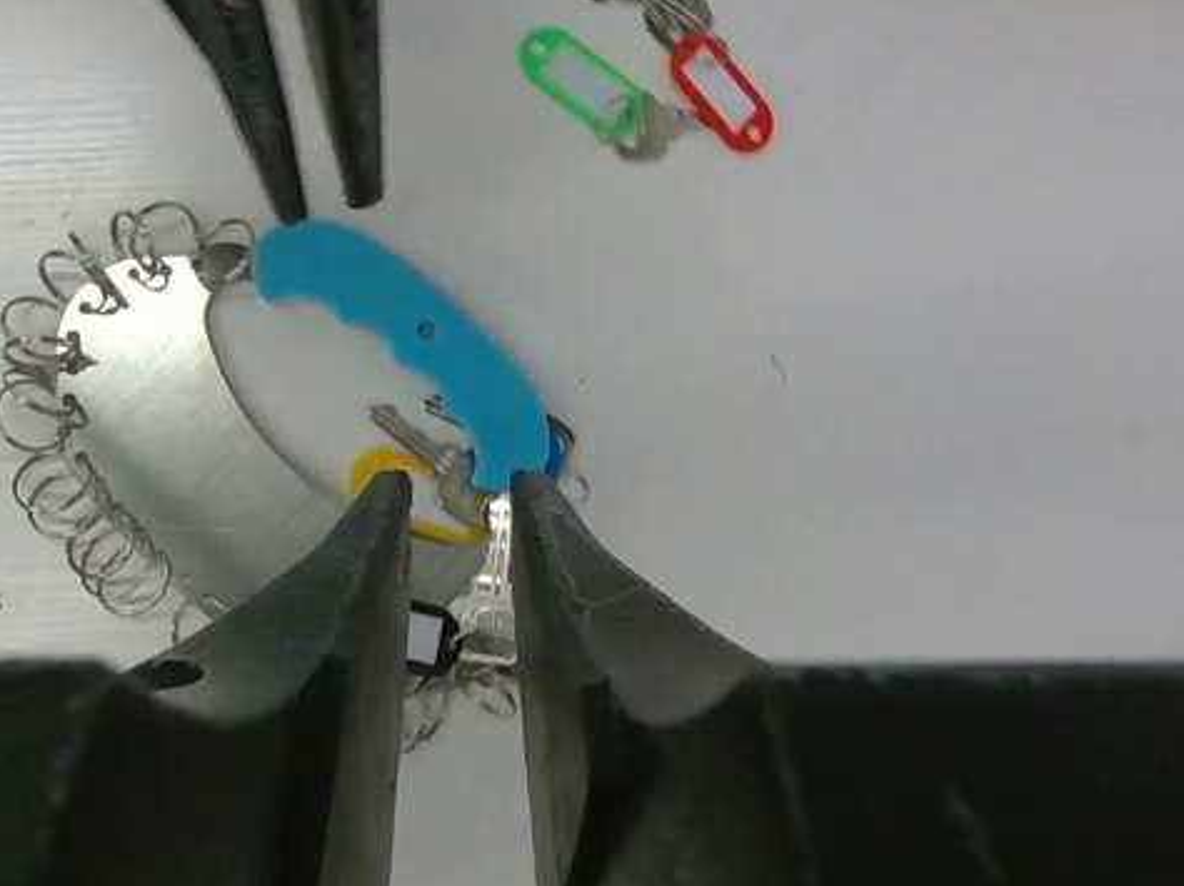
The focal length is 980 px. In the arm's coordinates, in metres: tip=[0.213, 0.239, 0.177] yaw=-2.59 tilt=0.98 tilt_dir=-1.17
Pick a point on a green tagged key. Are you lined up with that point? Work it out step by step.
Green tagged key: at (560, 63)
Where the gripper would land, going straight down: (344, 467)
Gap right in the image ≈ 0.071 m
Gap up in the image ≈ 0.138 m
Image right, in the arm's axes = (cos(yaw), sin(yaw)) = (cos(-2.59), sin(-2.59)) = (-0.852, -0.524)
Image up, in the arm's axes = (-sin(yaw), cos(yaw)) = (0.524, -0.852)
Move = gap right * image right + gap up * image up = 0.071 * (-0.852, -0.524) + 0.138 * (0.524, -0.852) = (0.012, -0.155) m
New position = tip + move = (0.213, 0.239) + (0.012, -0.155) = (0.225, 0.084) m
Length of the move = sqrt(0.012^2 + (-0.155)^2) = 0.155 m
Lined up (within 0.02 m)? 0.155 >= 0.02, so no
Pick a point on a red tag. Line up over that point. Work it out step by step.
Red tag: at (720, 93)
Where the gripper would land, going straight down: (344, 467)
Gap right in the image ≈ 0.131 m
Gap up in the image ≈ 0.133 m
Image right, in the arm's axes = (cos(yaw), sin(yaw)) = (cos(-2.59), sin(-2.59)) = (-0.852, -0.524)
Image up, in the arm's axes = (-sin(yaw), cos(yaw)) = (0.524, -0.852)
Move = gap right * image right + gap up * image up = 0.131 * (-0.852, -0.524) + 0.133 * (0.524, -0.852) = (-0.042, -0.182) m
New position = tip + move = (0.213, 0.239) + (-0.042, -0.182) = (0.171, 0.057) m
Length of the move = sqrt((-0.042)^2 + (-0.182)^2) = 0.187 m
Lined up to begin with (within 0.02 m)? 0.187 >= 0.02, so no
